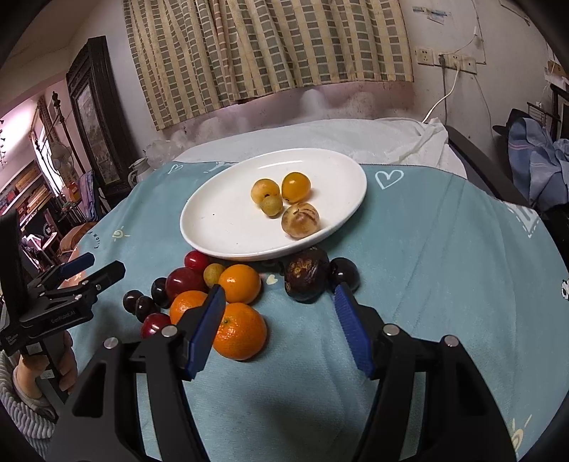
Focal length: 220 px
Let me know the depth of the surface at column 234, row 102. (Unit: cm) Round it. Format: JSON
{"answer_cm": 86}
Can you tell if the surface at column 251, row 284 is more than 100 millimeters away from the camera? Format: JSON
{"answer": true}
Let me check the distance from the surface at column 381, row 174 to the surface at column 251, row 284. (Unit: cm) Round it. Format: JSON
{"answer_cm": 23}
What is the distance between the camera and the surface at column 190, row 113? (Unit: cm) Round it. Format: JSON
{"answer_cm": 104}
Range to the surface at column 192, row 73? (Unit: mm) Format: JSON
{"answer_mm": 896}
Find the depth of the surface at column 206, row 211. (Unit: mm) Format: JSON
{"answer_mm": 321}
